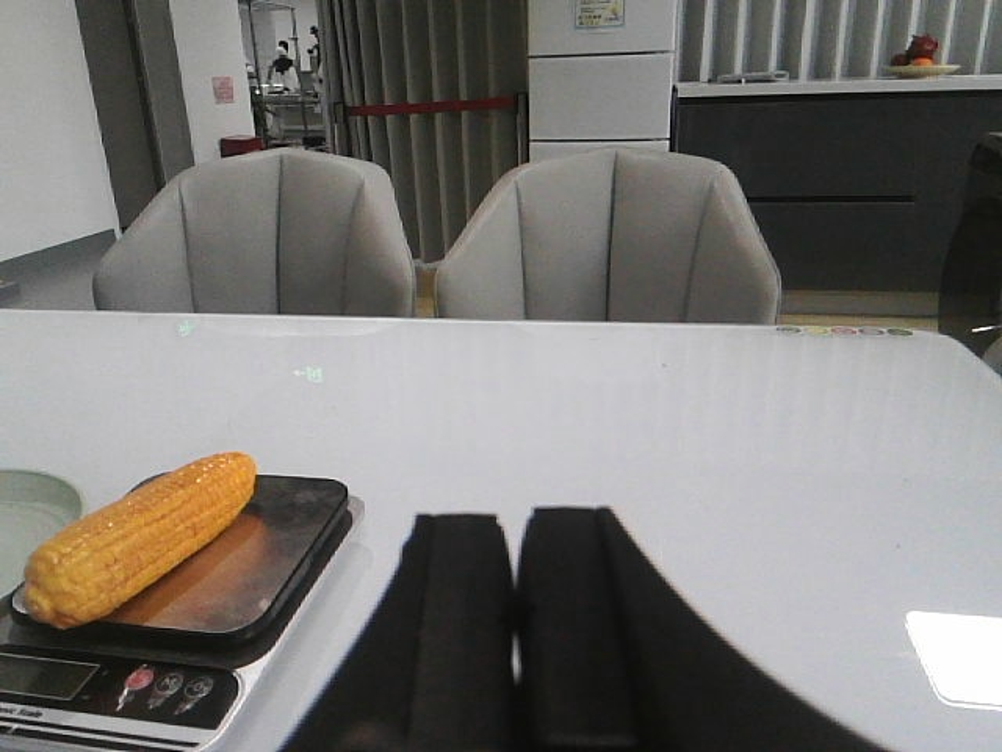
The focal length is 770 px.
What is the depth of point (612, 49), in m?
2.999
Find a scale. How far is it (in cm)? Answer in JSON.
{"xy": [158, 674], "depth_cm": 34.9}
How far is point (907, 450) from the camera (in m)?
0.574
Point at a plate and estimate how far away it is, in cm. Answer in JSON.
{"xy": [39, 502], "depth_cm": 51.9}
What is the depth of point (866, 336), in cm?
81.1
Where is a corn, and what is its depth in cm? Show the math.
Position in the image: (127, 544)
Edge pixels: (29, 609), (253, 459)
Size in the image = sqrt((253 - 29)**2 + (609 - 459)**2) = 270 px
Physical size ~ 13.1 cm
Distance from the camera = focal length * physical size / size in the image = 770 * 13.1 / 270 = 37.4 cm
